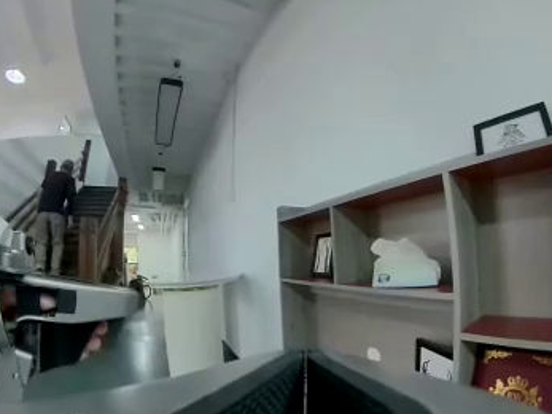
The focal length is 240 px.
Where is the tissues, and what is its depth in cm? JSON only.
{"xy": [406, 263], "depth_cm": 45.7}
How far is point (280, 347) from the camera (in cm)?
110.6
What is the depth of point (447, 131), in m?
0.46
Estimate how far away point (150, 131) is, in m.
2.46
